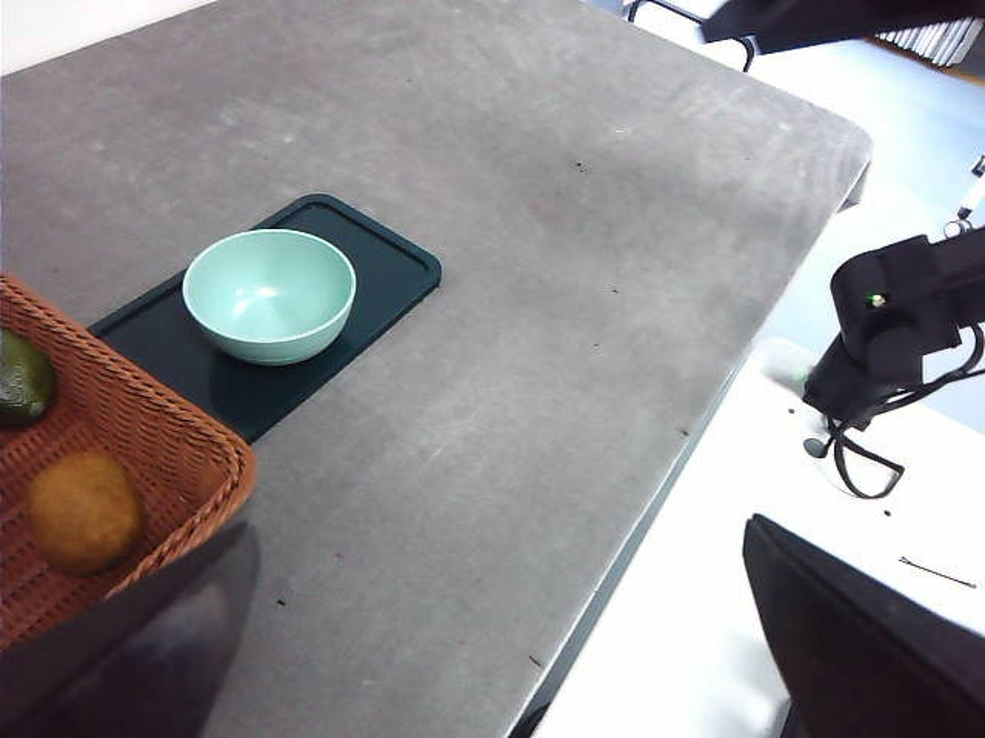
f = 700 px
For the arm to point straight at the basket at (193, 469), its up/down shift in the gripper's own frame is 5.6 in down.
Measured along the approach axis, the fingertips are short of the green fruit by 12.2 in.
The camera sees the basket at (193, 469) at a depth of 17.3 in.
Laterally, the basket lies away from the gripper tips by 7.7 in left.
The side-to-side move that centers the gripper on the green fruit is 11.9 in left.
